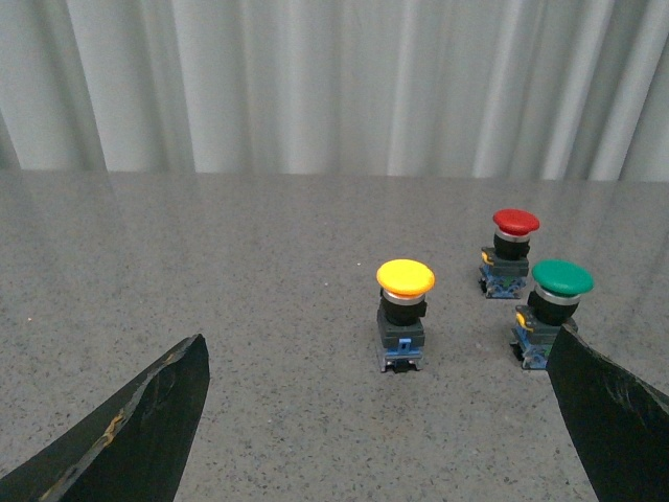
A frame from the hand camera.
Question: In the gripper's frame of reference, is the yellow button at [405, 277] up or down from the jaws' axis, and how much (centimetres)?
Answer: Down 8.2cm.

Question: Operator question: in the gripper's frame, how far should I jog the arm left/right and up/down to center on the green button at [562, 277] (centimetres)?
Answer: Right 14.5cm, then down 8.2cm.

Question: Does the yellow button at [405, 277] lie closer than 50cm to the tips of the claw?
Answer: Yes.

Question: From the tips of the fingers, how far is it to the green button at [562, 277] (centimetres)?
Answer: approx 22.9cm

